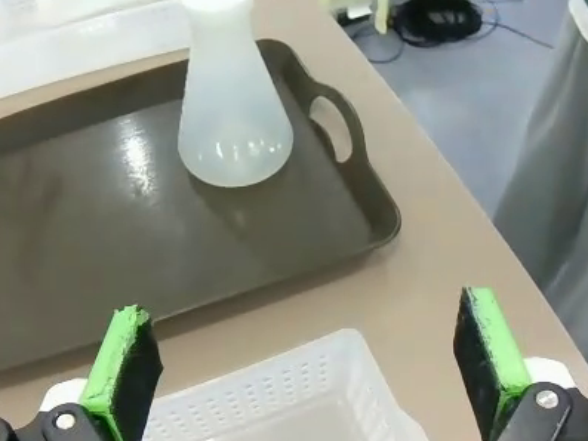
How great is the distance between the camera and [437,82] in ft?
6.163

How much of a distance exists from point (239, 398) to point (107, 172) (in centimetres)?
26.9

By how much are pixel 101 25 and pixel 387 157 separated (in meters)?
0.334

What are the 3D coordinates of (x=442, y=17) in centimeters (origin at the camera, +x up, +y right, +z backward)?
(84.0, 61.7, -205.3)

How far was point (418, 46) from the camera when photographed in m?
2.000

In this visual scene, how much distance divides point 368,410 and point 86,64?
48.0 cm

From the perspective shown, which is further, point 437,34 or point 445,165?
point 437,34

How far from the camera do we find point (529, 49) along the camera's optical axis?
6.557 ft

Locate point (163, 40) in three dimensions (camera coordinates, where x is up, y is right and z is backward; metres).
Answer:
(0.204, -0.150, -0.575)

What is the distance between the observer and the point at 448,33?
1.995 metres

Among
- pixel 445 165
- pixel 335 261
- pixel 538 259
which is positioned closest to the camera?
pixel 335 261

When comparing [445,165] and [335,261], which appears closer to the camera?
[335,261]

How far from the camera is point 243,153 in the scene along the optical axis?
44.2 cm

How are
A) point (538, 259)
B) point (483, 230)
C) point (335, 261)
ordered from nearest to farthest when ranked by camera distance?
point (335, 261), point (483, 230), point (538, 259)

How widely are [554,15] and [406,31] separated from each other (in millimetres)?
807

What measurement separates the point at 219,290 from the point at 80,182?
7.19 inches

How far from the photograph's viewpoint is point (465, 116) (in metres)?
1.769

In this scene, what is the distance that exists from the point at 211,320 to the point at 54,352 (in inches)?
4.78

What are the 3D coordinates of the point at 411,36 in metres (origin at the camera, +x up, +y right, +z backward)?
(0.727, 0.465, -2.000)

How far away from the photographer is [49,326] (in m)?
0.392

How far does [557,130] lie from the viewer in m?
0.658

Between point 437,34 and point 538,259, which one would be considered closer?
point 538,259

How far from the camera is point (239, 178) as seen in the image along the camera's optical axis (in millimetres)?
457
